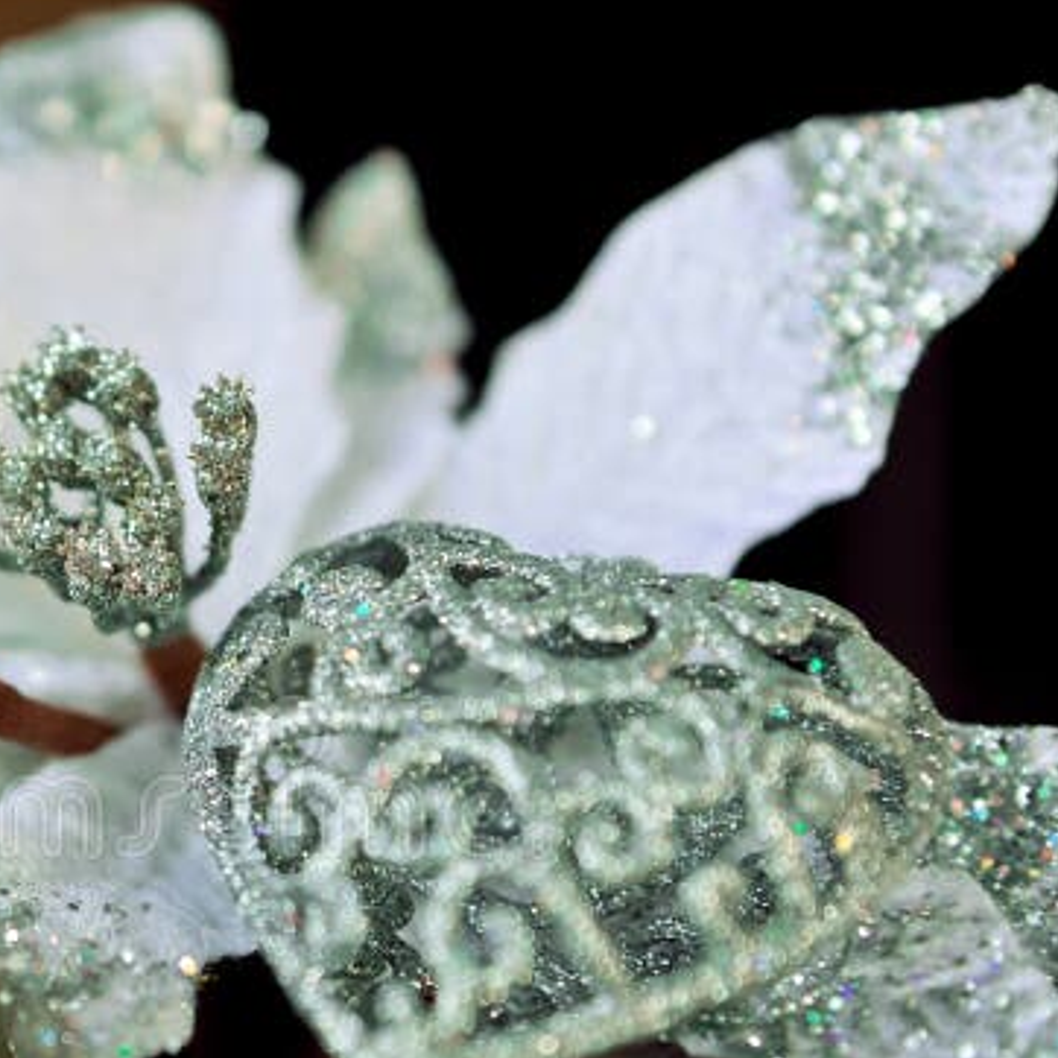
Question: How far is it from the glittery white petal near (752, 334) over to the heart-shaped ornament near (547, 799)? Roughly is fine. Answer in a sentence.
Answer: Measured in 3D, the distance from the glittery white petal near (752, 334) to the heart-shaped ornament near (547, 799) is 7 cm.

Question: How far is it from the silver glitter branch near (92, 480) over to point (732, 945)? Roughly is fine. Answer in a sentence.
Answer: Measured in 3D, the distance from the silver glitter branch near (92, 480) to point (732, 945) is 6 cm.

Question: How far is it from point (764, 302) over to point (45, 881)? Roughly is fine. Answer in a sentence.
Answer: Measured in 3D, the distance from point (764, 302) to point (45, 881) is 9 cm.

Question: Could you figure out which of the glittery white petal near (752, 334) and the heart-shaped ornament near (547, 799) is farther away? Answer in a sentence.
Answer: Out of the glittery white petal near (752, 334) and the heart-shaped ornament near (547, 799), the one further from the camera is the glittery white petal.

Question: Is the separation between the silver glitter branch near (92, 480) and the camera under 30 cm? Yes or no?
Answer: Yes.

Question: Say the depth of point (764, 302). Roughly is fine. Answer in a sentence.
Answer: Along the camera's viewing axis, point (764, 302) is 26 cm out.

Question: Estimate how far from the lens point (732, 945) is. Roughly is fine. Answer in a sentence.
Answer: The distance between the lens and point (732, 945) is 21 cm.

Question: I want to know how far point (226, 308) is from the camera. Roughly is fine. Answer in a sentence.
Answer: Measured from the camera, point (226, 308) is 29 cm away.

